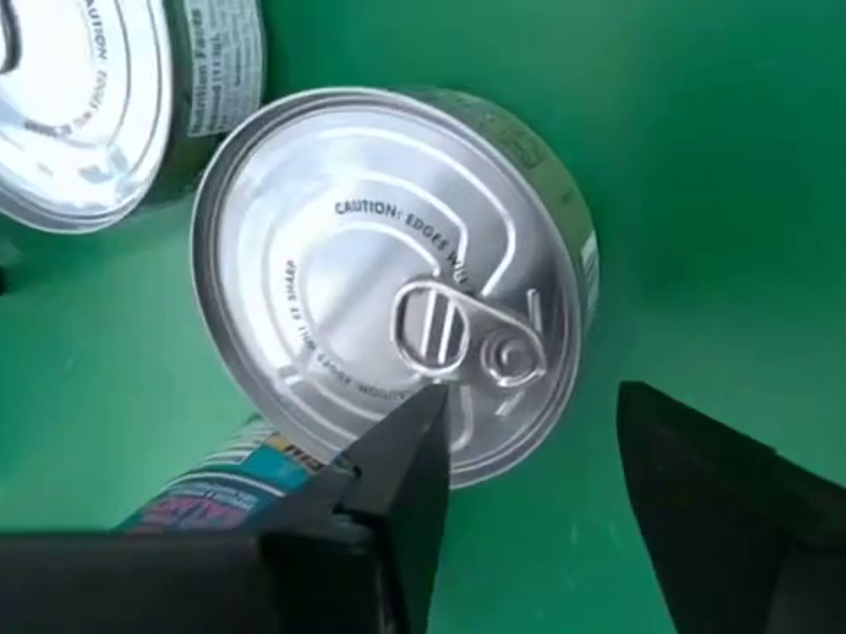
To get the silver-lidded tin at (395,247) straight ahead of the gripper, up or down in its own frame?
up
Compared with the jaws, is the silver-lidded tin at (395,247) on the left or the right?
left
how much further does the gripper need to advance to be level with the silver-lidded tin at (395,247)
around 0.007 m
